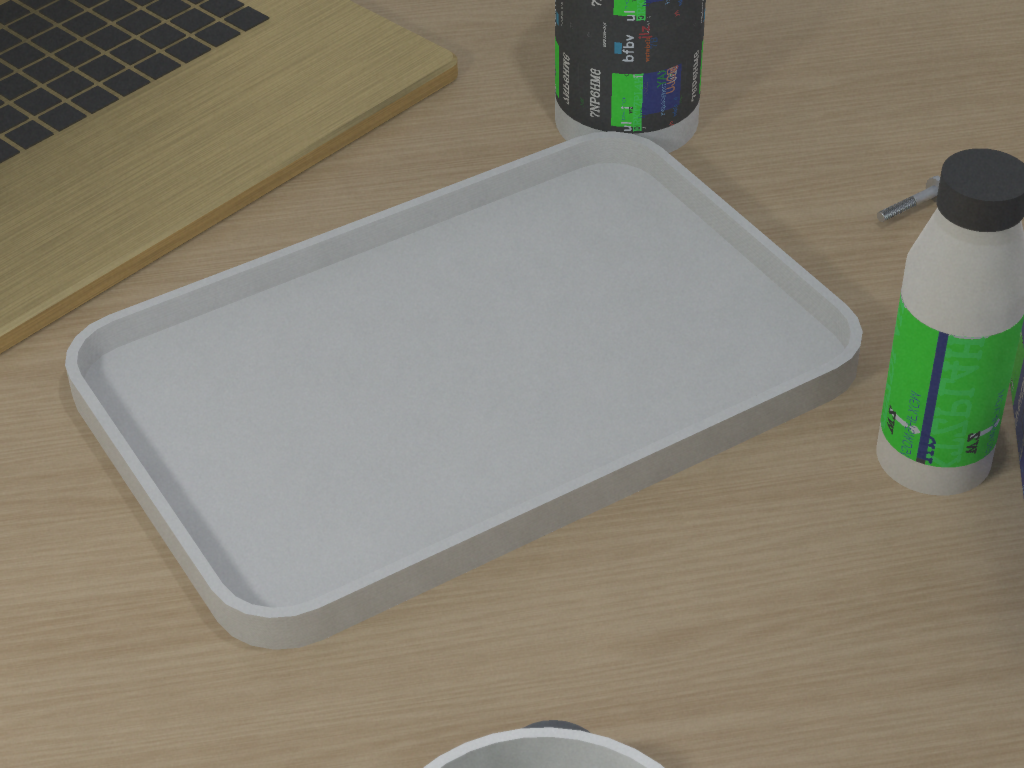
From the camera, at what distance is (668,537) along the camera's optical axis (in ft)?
2.30

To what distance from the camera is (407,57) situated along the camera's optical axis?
92.0cm

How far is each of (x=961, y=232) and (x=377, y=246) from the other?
0.28m

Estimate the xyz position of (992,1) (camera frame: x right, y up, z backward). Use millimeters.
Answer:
(246, 195, -971)

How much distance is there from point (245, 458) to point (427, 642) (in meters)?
0.12

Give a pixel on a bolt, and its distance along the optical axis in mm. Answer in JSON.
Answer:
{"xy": [911, 200], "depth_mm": 836}

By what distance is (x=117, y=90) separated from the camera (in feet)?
2.96

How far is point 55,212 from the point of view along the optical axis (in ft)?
2.73

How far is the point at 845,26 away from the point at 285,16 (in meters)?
0.28

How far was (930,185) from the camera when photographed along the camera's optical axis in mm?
846

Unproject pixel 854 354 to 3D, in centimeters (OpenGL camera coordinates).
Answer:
(13.5, 1.2, -74.9)

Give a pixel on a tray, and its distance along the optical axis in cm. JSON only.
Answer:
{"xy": [451, 381], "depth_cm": 76.2}

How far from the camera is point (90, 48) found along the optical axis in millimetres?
928

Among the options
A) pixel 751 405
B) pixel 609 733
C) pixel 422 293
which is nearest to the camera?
pixel 609 733

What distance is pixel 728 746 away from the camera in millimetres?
632

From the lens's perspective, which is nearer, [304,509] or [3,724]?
[3,724]

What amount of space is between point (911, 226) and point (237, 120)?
31.2 cm

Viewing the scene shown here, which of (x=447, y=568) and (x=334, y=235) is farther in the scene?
(x=334, y=235)

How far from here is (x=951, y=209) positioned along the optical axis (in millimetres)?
640
